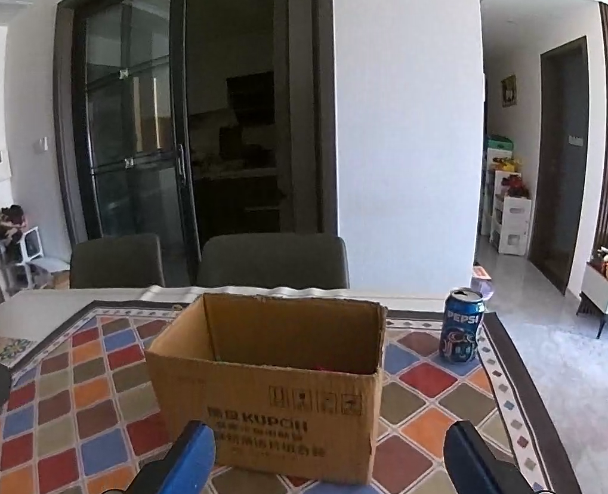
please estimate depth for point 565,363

It's roughly 157 cm from the lens.

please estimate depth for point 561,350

It's roughly 168 cm from the lens.

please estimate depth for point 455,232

It's roughly 147 cm from the lens.

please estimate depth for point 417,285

It's roughly 157 cm from the lens.

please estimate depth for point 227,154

It's roughly 376 cm from the lens.

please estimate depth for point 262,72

It's roughly 339 cm from the lens.

